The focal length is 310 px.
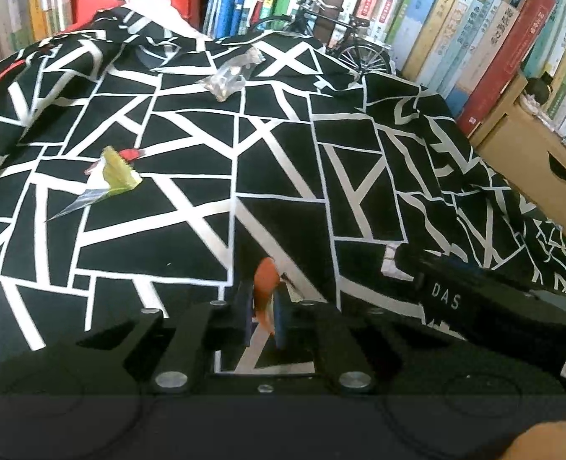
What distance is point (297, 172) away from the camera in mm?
257

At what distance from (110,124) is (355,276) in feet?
0.800

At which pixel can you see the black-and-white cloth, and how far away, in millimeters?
(183, 251), 203 millimeters

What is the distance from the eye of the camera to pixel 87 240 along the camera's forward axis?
18.8 cm

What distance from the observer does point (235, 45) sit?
293mm

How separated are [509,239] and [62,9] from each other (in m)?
0.648

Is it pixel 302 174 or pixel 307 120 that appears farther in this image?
pixel 307 120

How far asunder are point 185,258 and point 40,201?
13.1 cm

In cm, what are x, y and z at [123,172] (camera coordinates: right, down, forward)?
(-11.8, -4.2, 20.8)

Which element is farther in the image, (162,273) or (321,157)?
(321,157)

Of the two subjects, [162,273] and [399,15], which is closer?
[162,273]

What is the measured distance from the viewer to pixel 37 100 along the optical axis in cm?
19.2

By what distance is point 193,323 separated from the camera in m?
0.087

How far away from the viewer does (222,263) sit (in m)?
0.204

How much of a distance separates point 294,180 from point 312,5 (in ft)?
0.718

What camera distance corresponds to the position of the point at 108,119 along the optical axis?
242 mm

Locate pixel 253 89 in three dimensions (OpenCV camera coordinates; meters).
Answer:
(-0.029, -0.143, 0.295)

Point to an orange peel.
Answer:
[265, 291]

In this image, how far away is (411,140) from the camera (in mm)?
315
